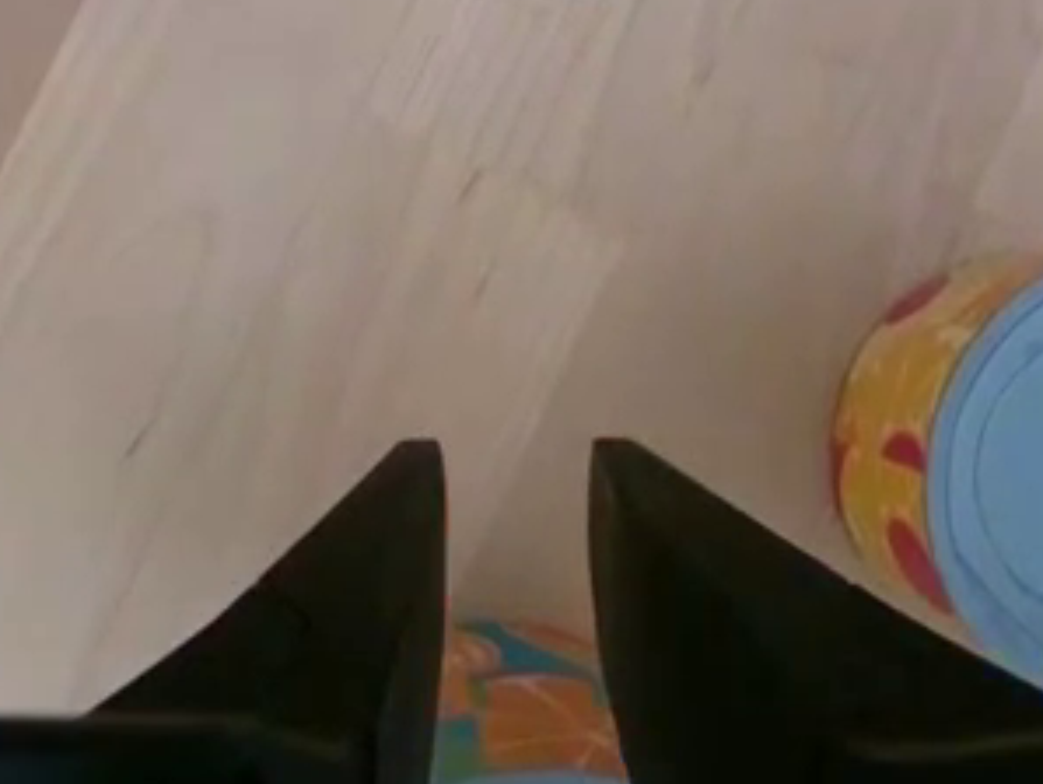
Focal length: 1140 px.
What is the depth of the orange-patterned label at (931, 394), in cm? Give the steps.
Real span ≈ 5.0 cm
Opposite edges: (875, 573), (973, 263)
Span in pixels = sqrt((973 - 875)^2 + (573 - 263)^2) = 325 px
Distance from the camera = focal length * real span / span in pixels = 1140 * 5.0 / 325 = 17.5 cm
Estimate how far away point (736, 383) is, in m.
0.180
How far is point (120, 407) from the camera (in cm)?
17.8
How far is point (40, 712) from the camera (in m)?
0.178
